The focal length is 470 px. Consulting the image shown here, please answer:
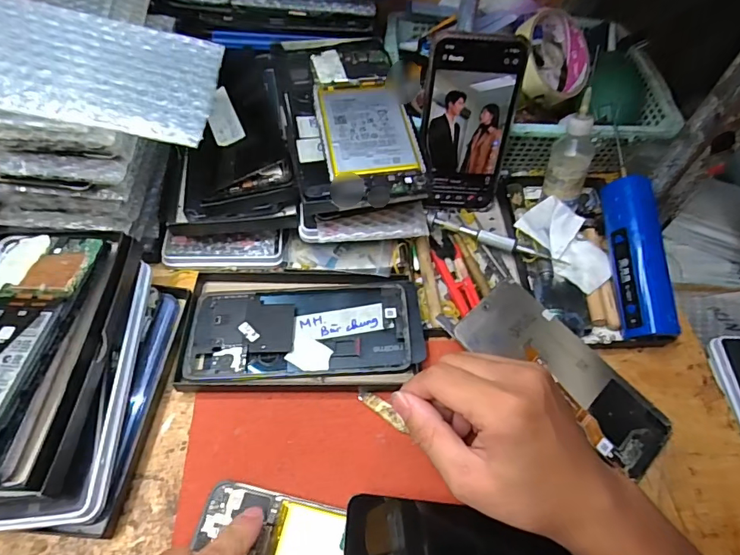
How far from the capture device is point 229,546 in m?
0.24

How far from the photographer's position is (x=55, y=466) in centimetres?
26.1

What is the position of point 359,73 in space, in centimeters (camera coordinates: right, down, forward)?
(-0.9, -17.3, 39.7)

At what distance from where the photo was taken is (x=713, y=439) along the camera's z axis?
0.34 meters

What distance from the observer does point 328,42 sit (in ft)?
1.37

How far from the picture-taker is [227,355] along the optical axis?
1.122 feet

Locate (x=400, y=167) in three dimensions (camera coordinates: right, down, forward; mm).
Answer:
(23, -82, 351)

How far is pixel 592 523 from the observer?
0.812 feet

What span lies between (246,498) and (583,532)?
0.646ft

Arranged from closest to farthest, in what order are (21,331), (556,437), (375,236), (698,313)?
(556,437)
(21,331)
(375,236)
(698,313)

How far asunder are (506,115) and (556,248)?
12.1 centimetres

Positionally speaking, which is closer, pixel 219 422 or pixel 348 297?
pixel 219 422

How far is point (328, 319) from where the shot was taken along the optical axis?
36.4 cm

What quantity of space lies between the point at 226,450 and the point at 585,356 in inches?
10.57

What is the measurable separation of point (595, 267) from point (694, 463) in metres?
0.16

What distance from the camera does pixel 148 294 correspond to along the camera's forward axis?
0.36 meters

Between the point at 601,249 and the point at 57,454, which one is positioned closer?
the point at 57,454

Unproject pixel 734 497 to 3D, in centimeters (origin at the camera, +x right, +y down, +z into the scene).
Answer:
(24.7, 14.9, 31.7)

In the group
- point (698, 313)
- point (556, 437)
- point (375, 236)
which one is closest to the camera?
point (556, 437)

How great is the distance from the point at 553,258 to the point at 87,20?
390mm

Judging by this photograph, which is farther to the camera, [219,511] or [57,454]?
[219,511]

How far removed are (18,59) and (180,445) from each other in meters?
0.26

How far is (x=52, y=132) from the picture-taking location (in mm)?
282
